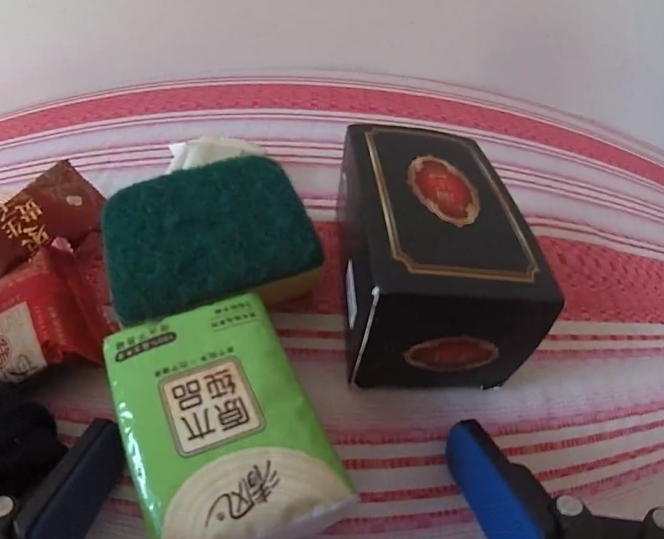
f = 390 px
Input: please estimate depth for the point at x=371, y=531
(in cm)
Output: 9.5 cm
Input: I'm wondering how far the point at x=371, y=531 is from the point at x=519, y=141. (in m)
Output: 0.296 m
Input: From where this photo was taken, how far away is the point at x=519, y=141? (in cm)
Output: 28.1 cm
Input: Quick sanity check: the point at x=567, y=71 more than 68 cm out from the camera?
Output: nope
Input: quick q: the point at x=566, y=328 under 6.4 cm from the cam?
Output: nope
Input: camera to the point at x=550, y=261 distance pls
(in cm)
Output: 18.5 cm
